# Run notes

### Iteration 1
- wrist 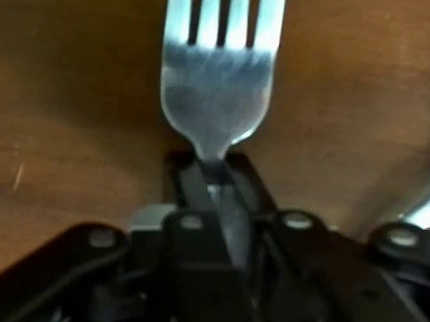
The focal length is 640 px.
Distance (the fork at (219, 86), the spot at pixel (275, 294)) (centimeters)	5.9
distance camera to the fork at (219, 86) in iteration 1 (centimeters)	16.6
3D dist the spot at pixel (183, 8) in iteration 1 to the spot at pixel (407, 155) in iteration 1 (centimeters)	7.6

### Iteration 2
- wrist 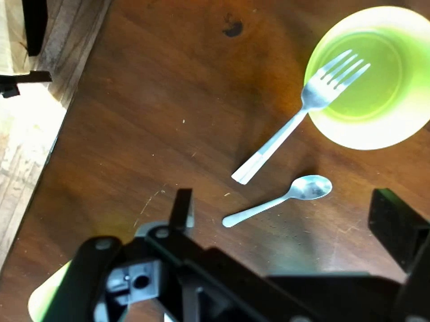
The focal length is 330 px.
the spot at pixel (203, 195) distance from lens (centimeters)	39.0
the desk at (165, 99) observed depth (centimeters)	35.6
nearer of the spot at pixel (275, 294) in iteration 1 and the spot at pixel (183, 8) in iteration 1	spot at pixel (275, 294) in iteration 1
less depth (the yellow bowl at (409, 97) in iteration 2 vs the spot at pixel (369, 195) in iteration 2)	yellow bowl at (409, 97) in iteration 2
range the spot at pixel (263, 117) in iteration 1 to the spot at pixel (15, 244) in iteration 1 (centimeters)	8.2
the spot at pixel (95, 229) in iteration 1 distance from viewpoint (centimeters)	12.0
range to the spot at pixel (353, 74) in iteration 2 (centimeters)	31.5
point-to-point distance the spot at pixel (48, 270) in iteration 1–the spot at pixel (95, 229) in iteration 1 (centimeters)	1.4
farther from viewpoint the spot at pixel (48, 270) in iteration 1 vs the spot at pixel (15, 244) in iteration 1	spot at pixel (15, 244) in iteration 1
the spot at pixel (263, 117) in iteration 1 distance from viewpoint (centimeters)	17.9
